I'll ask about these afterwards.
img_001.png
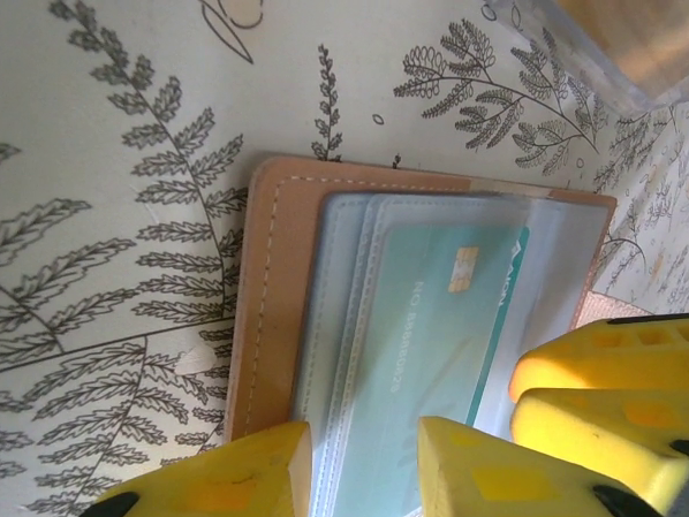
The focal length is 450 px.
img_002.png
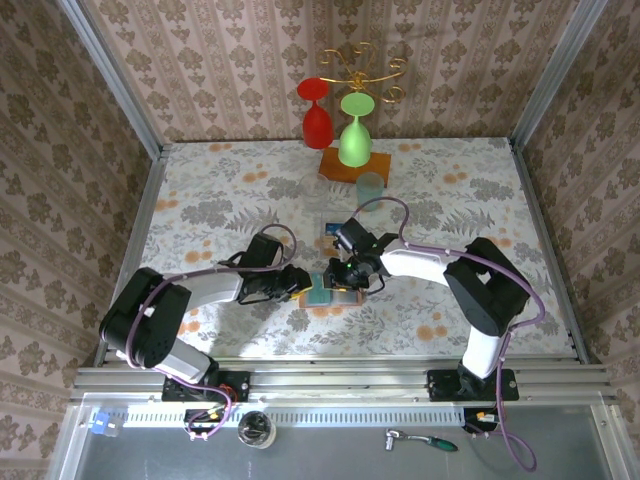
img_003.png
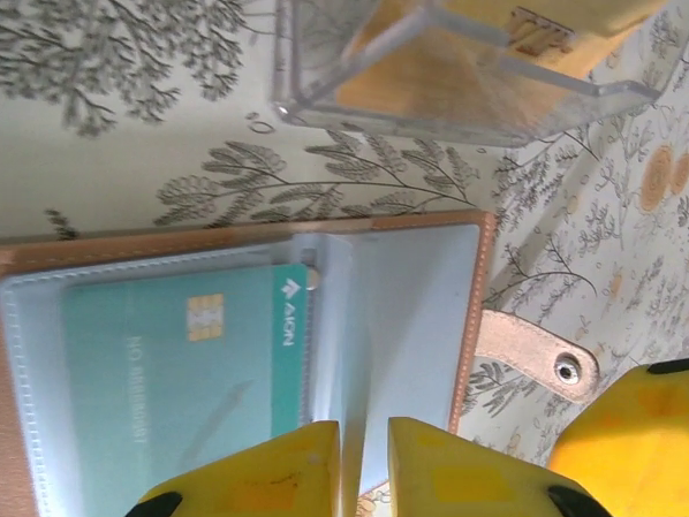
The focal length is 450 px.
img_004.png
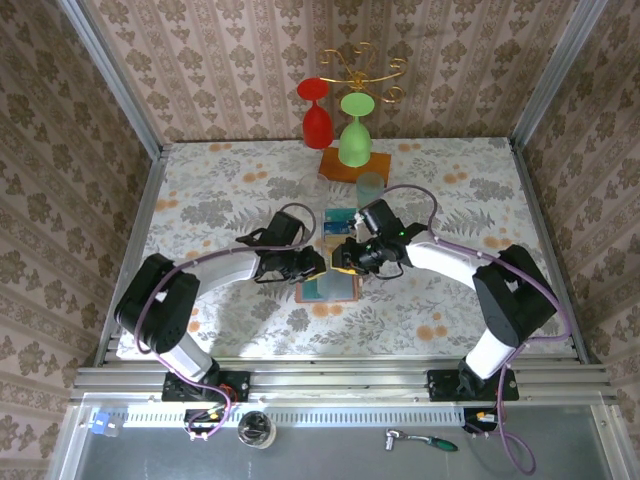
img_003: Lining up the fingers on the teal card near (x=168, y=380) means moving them 2 inches left and 0 inches up.
